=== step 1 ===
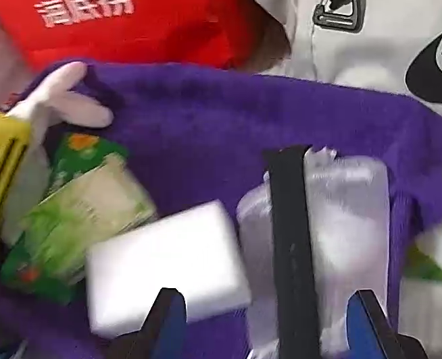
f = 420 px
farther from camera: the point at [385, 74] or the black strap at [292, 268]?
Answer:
point at [385, 74]
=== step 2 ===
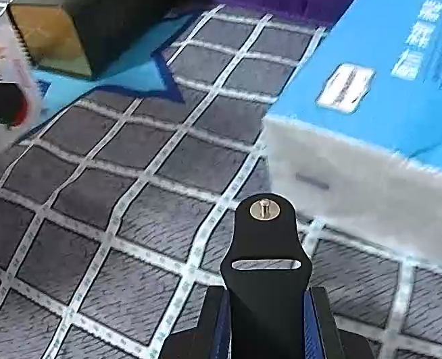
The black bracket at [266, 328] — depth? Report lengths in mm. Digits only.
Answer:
115
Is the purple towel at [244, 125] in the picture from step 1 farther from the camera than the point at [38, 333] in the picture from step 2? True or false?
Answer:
true
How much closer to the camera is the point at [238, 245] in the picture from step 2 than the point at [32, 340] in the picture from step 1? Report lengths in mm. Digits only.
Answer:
71
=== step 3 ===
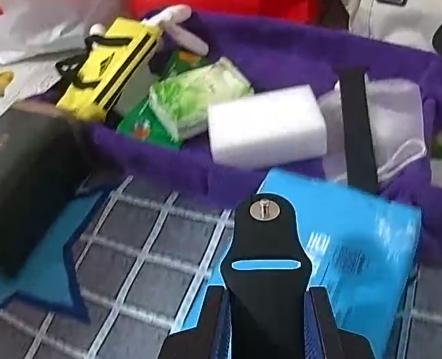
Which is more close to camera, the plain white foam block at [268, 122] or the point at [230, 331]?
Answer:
point at [230, 331]
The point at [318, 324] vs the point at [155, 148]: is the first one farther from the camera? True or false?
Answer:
false
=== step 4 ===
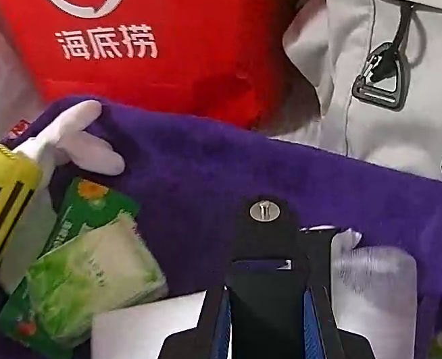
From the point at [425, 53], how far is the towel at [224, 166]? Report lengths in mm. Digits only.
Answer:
153
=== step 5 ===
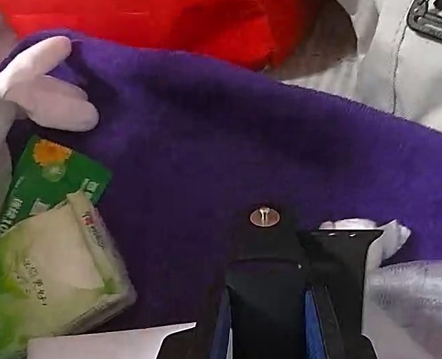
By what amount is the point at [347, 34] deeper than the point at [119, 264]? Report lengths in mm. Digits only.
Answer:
83
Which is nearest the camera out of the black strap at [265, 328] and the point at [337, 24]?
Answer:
black strap at [265, 328]
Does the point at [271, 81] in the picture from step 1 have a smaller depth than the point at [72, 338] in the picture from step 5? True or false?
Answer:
false
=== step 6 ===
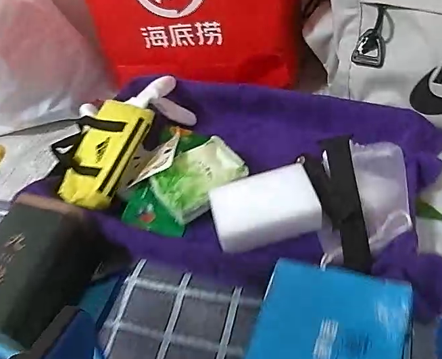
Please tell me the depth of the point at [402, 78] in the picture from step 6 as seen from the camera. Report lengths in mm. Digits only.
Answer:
364
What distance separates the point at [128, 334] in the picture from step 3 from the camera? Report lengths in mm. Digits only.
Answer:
234
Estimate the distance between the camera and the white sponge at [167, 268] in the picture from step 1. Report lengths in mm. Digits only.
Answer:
204
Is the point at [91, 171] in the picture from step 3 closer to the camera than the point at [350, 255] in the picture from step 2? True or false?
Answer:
false
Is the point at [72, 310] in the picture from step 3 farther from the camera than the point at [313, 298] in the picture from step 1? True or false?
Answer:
true
